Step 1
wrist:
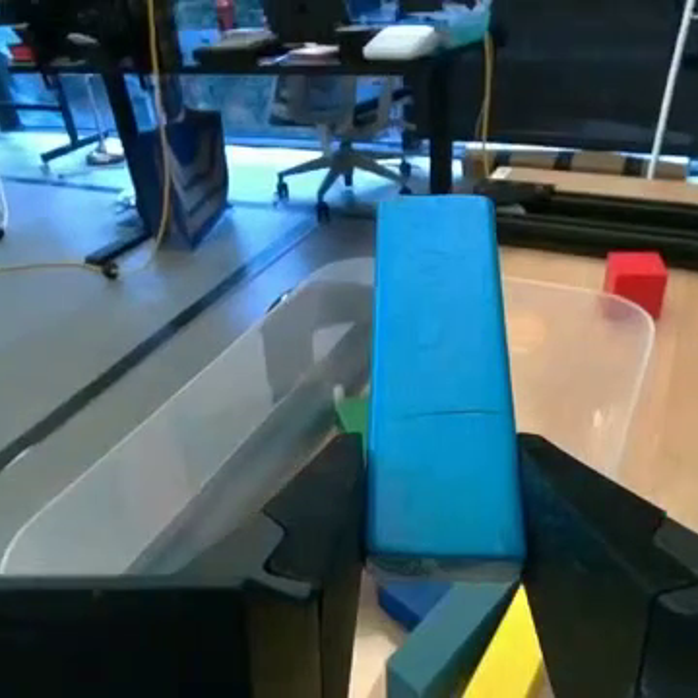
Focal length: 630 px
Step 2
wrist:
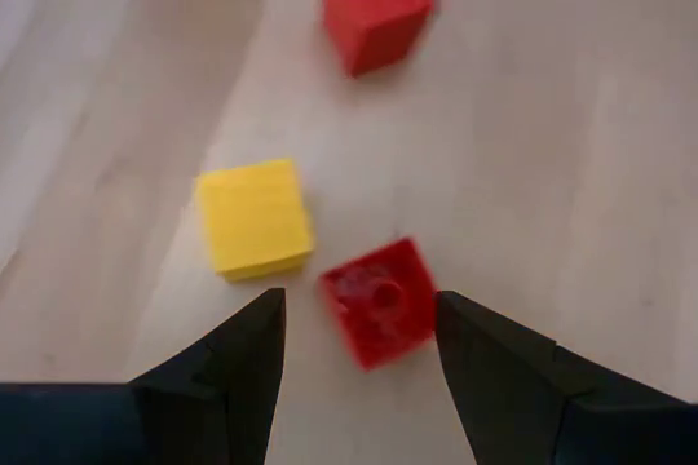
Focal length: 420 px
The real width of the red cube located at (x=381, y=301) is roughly 3 cm.
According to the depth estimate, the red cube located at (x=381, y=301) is 13 cm from the camera.
